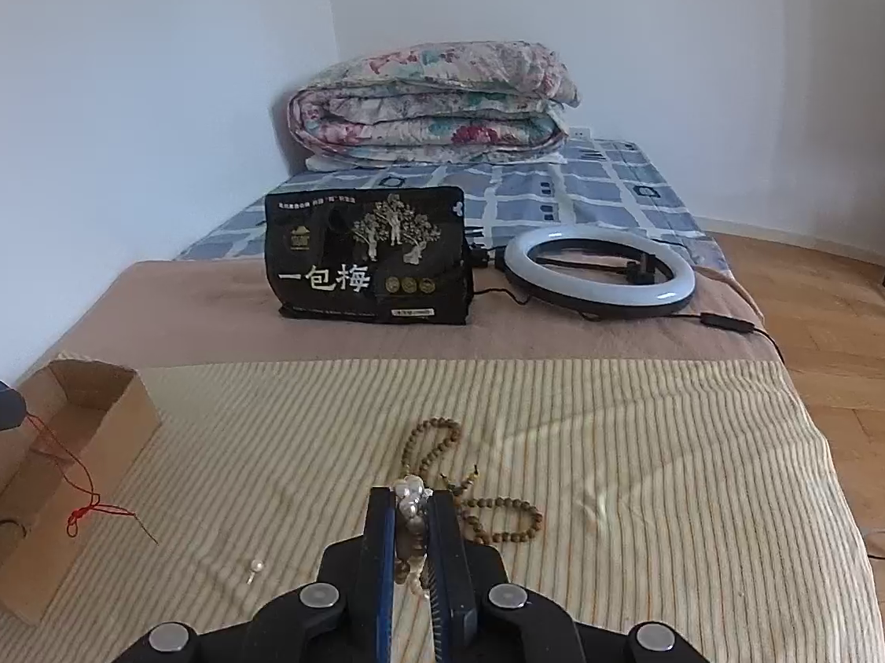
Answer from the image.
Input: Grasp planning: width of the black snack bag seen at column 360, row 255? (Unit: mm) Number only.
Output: 147
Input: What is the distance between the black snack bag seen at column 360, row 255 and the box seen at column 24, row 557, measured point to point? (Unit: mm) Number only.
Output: 442
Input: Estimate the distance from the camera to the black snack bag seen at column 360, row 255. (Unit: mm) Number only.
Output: 523
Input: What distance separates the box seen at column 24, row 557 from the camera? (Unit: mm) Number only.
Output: 259
